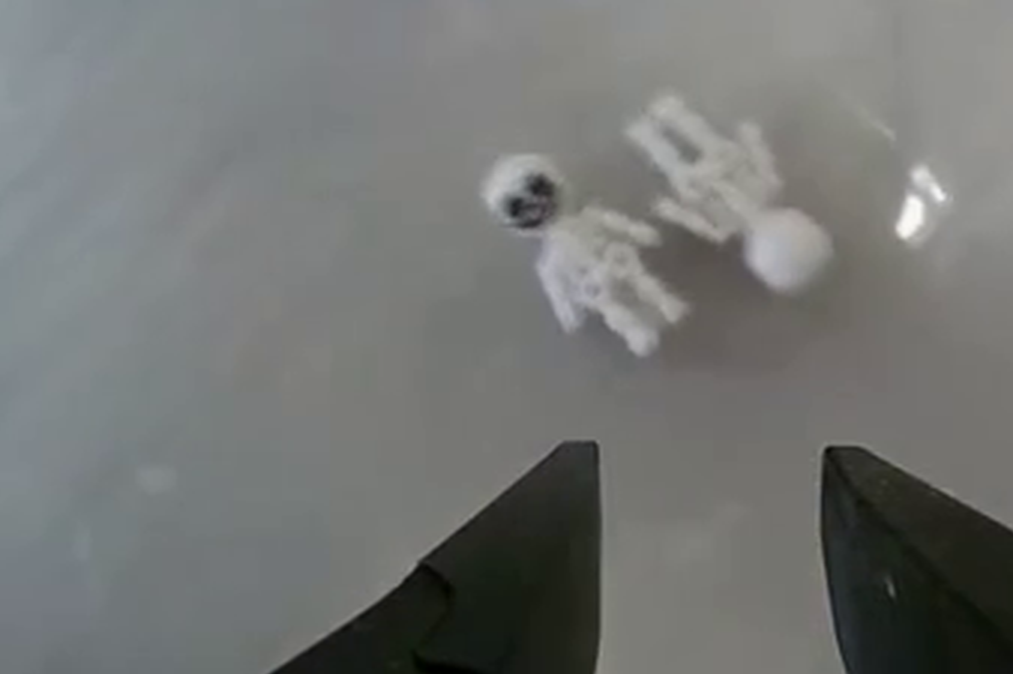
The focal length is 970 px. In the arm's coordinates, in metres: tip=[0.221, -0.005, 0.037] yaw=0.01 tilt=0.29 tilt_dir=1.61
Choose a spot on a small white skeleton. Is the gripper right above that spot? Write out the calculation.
Small white skeleton: at (594, 274)
Spot straight below the gripper: (693, 420)
Offset right in the image ≈ -0.016 m
Offset up in the image ≈ 0.023 m
Image right, in the arm's axes = (cos(yaw), sin(yaw)) = (cos(0.01), sin(0.01)) = (1.000, 0.010)
Image up, in the arm's axes = (-sin(yaw), cos(yaw)) = (-0.010, 1.000)
Move = offset right × image right + offset up × image up = -0.016 × (1.000, 0.010) + 0.023 × (-0.010, 1.000) = (-0.016, 0.023) m
Goal = tip + move = (0.221, -0.005) + (-0.016, 0.023) = (0.205, 0.018) m
Distance to move = √((-0.016)² + 0.023²) = 0.028 m
Lined up (within 0.02 m)? 0.028 ≥ 0.02, so no
